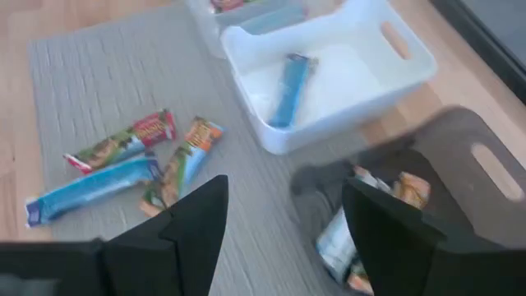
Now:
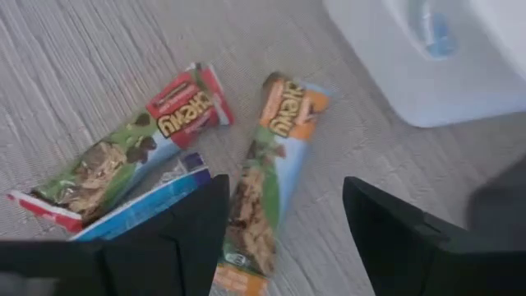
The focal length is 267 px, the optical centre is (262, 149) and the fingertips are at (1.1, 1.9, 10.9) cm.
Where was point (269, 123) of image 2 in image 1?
[189, 139]
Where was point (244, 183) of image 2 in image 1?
[169, 165]
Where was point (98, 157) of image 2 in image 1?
[105, 143]
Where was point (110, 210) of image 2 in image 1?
[105, 168]
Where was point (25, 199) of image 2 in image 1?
[70, 158]
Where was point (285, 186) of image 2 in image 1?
[189, 170]
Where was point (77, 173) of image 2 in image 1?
[95, 149]
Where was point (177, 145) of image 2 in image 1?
[143, 144]
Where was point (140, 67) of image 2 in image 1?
[138, 108]
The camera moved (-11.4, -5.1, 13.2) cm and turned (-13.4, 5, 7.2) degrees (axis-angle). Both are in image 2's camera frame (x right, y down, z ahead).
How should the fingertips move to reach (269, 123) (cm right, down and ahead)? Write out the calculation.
Match in image 1: (189, 139)
Lens distortion: small
Corrected for the turn = (189, 139) rotated by (13.4, -5, -7.2) degrees = (155, 85)
Shift in x = 155 − 269 = -114 px
Pixels from centre = 155 − 262 = -107 px
Depth = (focal length × move right − pixels from centre × move ahead) ÷ shift = (267 × (-11.4) − (-107) × 13.2) ÷ (-114) = (-3043.8 − (-1412.4)) ÷ (-114) = -1631.4 ÷ (-114) = 14.3 cm
Right of the camera = (x − centre x) × depth ÷ focal length = (269 − 262) × 14.3 ÷ 267 = 0.4 cm
Down from the camera = (y − centre y) × depth ÷ focal length = (123 − 149) × 14.3 ÷ 267 = -1.4 cm
Offset = (right, down, depth) − fingertips = (0.4, -1.4, 14.3) − (1.1, 1.9, 10.9) = (-0.7, -3.3, 3.4) cm
Between the fingers? no
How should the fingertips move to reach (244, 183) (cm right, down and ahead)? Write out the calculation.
Match in image 1: (169, 165)
Lens distortion: small
Corrected for the turn = (169, 165) rotated by (13.4, -5, -7.2) degrees = (140, 115)
Shift in x = 140 − 244 = -104 px
Pixels from centre = 140 − 262 = -122 px
Depth = (focal length × move right − pixels from centre × move ahead) ÷ shift = (267 × (-11.4) − (-122) × 13.2) ÷ (-104) = (-3043.8 − (-1610.4)) ÷ (-104) = -1433.4 ÷ (-104) = 13.8 cm
Right of the camera = (x − centre x) × depth ÷ focal length = (244 − 262) × 13.8 ÷ 267 = -0.9 cm
Down from the camera = (y − centre y) × depth ÷ focal length = (183 − 149) × 13.8 ÷ 267 = 1.8 cm
Offset = (right, down, depth) − fingertips = (-0.9, 1.8, 13.8) − (1.1, 1.9, 10.9) = (-2.0, -0.1, 2.9) cm
Between the fingers? no
